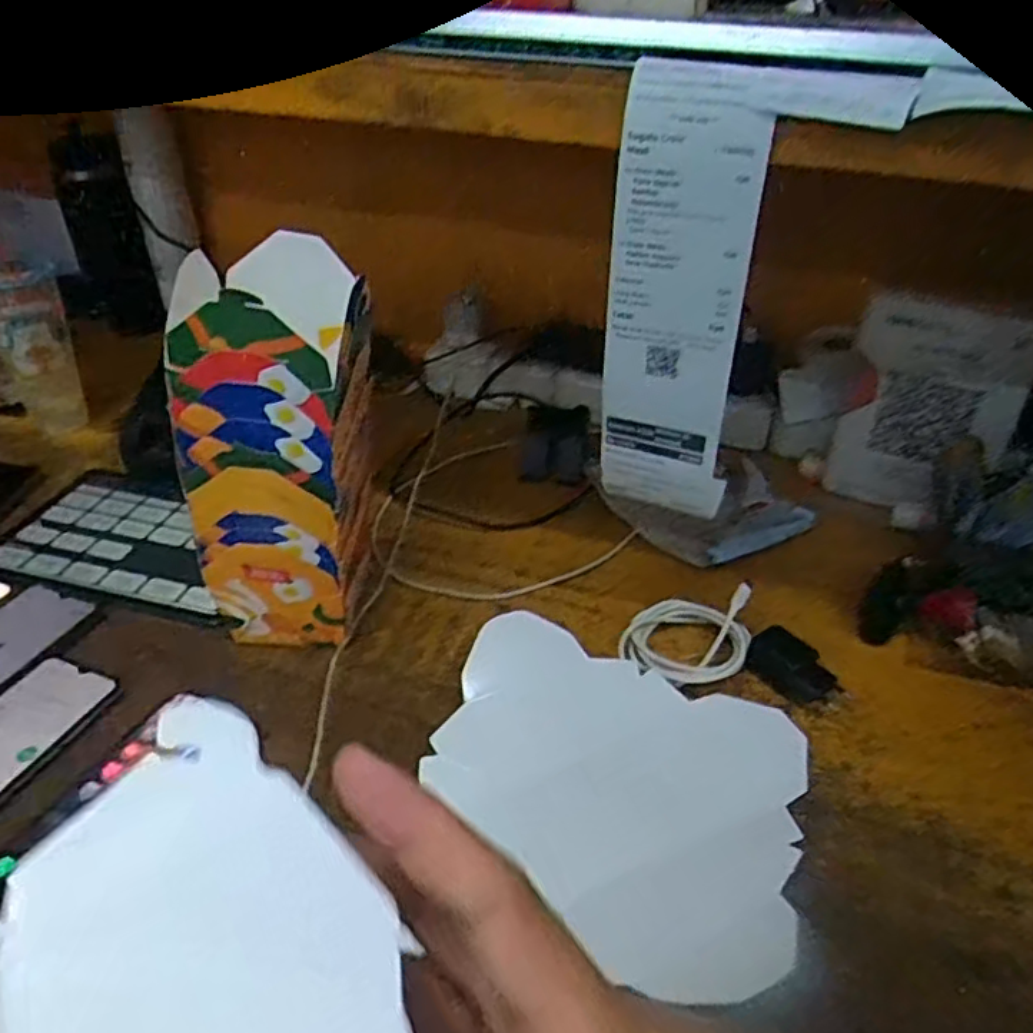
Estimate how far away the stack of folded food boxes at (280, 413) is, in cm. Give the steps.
Edge pixels: (277, 230), (277, 646)
Real size ~ 29.5 cm
Size in pixels = 646 - 230 = 416 px
Focal length ~ 810 px
Distance = focal length * real size / size in pixels = 810 * 29.5 / 416 = 57.4 cm
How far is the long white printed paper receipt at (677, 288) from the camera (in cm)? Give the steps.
Edge pixels: (708, 64), (643, 503)
Real size ~ 27.2 cm
Size in pixels = sqrt((708 - 643)**2 + (503 - 64)**2) = 444 px
Distance = focal length * real size / size in pixels = 810 * 27.2 / 444 = 49.6 cm
